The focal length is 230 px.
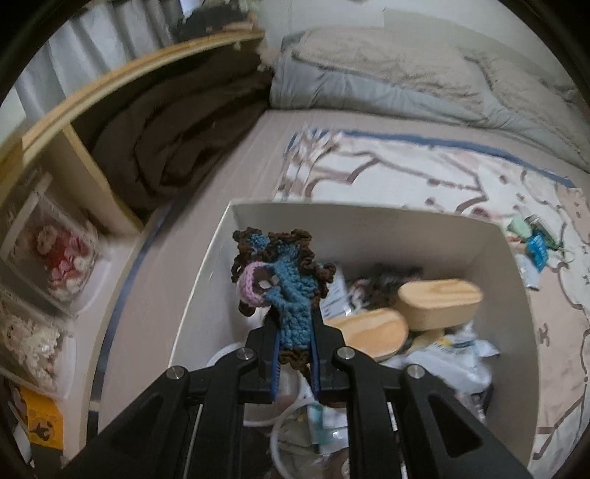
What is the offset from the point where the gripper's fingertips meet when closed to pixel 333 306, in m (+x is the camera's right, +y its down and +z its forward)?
(0.038, 0.015, 0.072)

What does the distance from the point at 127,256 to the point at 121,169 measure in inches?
6.14

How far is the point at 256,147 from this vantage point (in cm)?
49.6

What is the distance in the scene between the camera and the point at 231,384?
2.43 inches

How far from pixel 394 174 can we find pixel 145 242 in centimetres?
47.8

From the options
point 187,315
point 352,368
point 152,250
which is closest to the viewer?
point 352,368

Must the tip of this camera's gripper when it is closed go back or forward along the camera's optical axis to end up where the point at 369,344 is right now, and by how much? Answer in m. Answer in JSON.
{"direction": "forward", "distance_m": 0.019}

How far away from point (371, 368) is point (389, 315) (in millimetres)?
103

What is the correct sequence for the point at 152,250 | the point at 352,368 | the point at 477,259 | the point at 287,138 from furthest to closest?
1. the point at 287,138
2. the point at 152,250
3. the point at 477,259
4. the point at 352,368

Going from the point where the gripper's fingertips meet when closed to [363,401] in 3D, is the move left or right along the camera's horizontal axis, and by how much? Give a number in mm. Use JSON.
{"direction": "right", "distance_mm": 21}

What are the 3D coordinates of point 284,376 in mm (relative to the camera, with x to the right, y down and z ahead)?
(-6, 100, 163)

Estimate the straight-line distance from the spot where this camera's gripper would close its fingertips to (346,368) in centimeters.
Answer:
6.3

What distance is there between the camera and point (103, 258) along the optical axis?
311mm

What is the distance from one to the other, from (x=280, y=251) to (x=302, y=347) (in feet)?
0.173

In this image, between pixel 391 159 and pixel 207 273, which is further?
pixel 391 159

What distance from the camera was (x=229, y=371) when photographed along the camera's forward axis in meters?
0.067

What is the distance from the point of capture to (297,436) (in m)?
0.127

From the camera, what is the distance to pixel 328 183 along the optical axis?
0.362m

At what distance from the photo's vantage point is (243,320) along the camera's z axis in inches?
8.71

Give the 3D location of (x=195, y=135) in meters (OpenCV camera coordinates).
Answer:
(-0.172, -0.207, 0.336)

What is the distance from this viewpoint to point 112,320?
0.921ft

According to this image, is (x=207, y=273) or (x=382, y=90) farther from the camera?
(x=382, y=90)

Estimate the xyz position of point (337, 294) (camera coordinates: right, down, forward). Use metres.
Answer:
(0.042, 0.040, 0.208)

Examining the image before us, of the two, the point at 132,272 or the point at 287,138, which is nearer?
the point at 132,272

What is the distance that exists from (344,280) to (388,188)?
209 millimetres

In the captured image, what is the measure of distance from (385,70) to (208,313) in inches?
30.80

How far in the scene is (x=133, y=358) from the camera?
0.788 ft
